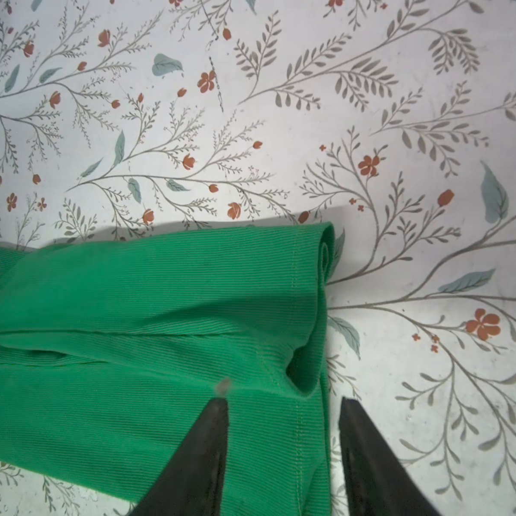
Input: How far must you still advance to be level with the green cloth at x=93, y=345?
1. 2.2 inches 2. 6.7 inches 3. 3.9 inches 4. 1.3 inches
Output: 3
Input: Is the green cloth on the left or right of the gripper as seen in the photo?
1. left 2. right
Output: 1
